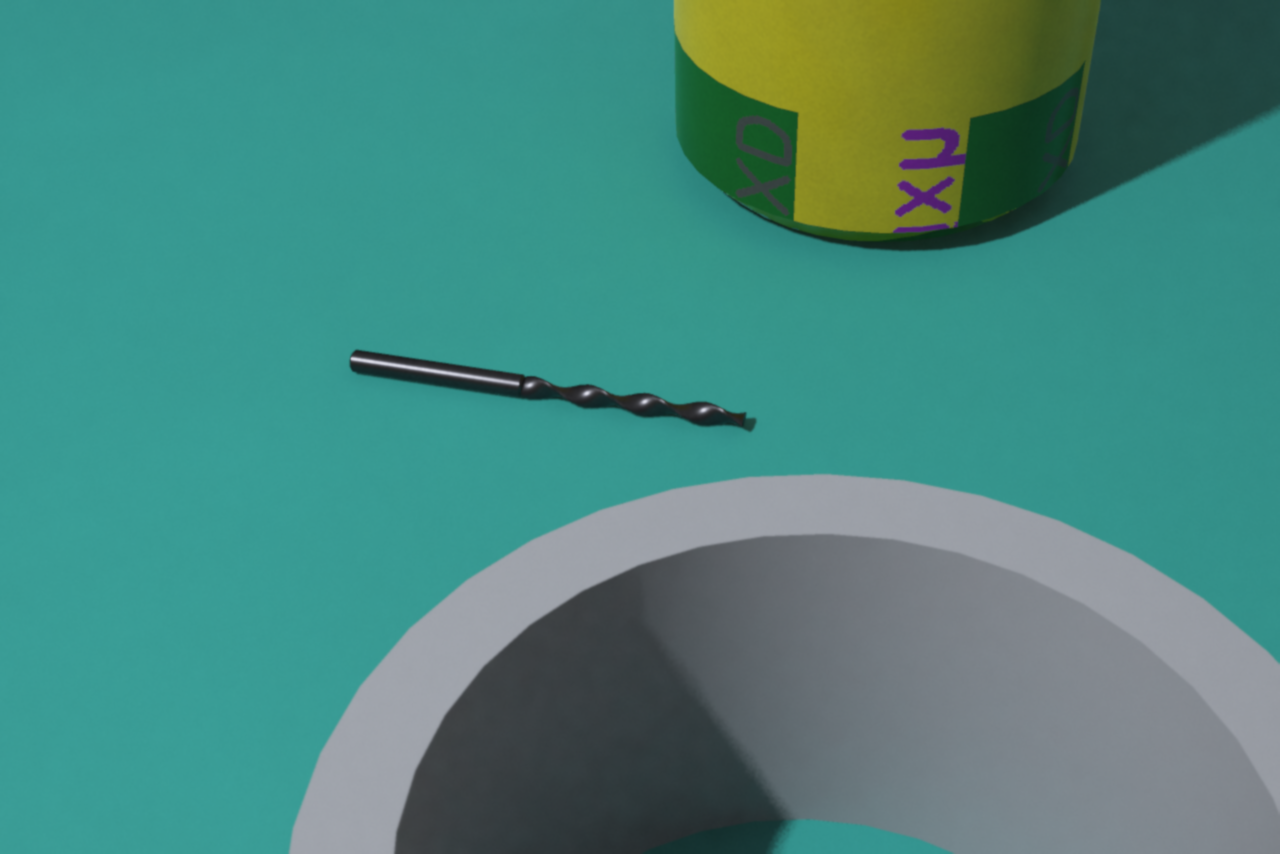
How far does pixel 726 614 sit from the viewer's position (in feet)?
0.580

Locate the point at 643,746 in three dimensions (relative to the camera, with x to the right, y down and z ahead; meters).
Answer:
(0.000, 0.036, 0.186)

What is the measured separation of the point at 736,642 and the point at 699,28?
137mm

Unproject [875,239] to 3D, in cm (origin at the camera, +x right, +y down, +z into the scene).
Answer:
(4.1, -3.3, 29.2)

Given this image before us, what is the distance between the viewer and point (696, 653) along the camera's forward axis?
0.180 m

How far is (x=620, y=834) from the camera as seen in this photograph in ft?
0.635

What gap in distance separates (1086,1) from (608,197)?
9.0 cm

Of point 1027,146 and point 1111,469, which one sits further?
point 1027,146

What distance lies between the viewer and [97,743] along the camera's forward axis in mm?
213

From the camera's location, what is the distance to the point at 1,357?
275 mm

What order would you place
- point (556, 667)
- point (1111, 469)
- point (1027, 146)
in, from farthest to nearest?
point (1027, 146) > point (1111, 469) > point (556, 667)

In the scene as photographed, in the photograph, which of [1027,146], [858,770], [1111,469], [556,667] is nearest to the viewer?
[556,667]

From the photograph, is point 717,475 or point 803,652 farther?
point 717,475

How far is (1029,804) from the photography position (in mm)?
184

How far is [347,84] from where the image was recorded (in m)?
0.341

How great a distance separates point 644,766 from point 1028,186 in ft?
0.474

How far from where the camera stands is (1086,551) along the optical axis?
167 mm

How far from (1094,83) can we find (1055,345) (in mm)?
88

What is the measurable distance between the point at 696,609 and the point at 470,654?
27 millimetres

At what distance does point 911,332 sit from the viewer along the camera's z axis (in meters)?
0.274

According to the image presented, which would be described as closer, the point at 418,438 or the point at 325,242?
the point at 418,438

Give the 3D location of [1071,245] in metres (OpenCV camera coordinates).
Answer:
(0.075, -0.032, 0.291)

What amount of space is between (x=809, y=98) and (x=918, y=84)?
0.018m
